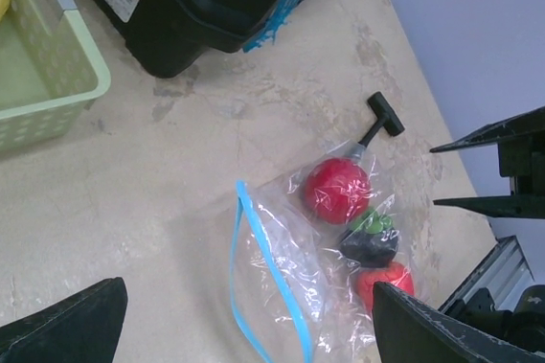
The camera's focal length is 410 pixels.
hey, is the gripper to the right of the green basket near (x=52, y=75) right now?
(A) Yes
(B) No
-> A
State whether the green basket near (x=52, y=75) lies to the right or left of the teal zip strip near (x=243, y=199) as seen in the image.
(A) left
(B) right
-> A
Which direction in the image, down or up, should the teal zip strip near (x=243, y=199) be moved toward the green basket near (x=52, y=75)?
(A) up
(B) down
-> A
